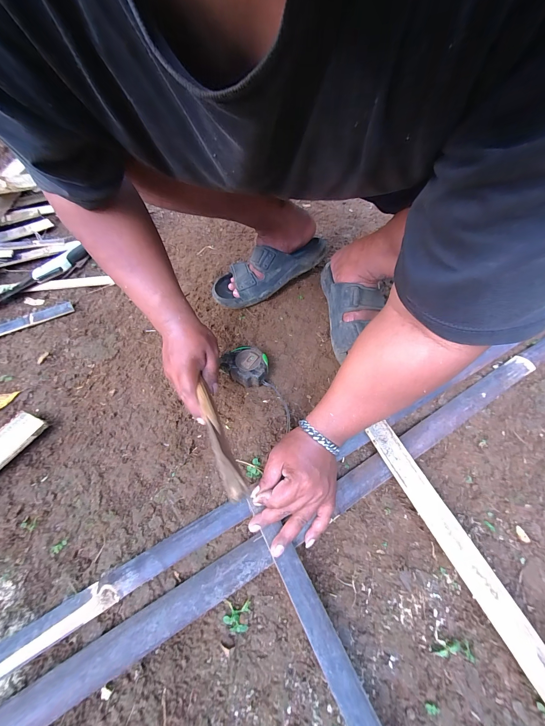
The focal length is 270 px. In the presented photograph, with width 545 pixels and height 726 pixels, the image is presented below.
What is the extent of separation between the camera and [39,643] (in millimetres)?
290

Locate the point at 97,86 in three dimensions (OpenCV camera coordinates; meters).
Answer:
(-0.115, -0.182, 0.178)

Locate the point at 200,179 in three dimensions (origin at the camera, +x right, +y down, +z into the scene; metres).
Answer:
(-0.071, -0.180, 0.265)

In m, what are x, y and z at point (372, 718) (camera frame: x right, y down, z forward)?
(0.091, 0.326, 0.248)

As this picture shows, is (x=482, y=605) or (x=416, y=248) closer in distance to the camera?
(x=416, y=248)

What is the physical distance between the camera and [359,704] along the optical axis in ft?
0.83

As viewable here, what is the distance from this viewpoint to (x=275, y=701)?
0.28 meters

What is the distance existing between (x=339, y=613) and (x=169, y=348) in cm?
38.5

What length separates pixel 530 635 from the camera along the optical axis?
28.6cm

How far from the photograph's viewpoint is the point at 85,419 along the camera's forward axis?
0.45 metres

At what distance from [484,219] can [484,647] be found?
433 mm

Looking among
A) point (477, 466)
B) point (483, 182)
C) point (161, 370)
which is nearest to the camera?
point (483, 182)

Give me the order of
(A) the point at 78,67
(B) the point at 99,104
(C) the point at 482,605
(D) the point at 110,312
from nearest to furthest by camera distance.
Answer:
(A) the point at 78,67 < (B) the point at 99,104 < (C) the point at 482,605 < (D) the point at 110,312

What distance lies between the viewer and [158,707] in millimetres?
275

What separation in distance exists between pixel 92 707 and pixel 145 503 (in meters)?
0.19

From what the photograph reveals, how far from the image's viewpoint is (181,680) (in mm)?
287

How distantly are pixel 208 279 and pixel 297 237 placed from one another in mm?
229

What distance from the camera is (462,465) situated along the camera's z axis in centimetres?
40.6

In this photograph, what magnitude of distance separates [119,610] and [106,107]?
1.598ft

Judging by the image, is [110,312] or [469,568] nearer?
[469,568]

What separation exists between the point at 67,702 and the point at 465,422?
1.928 feet

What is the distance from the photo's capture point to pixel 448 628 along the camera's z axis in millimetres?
306
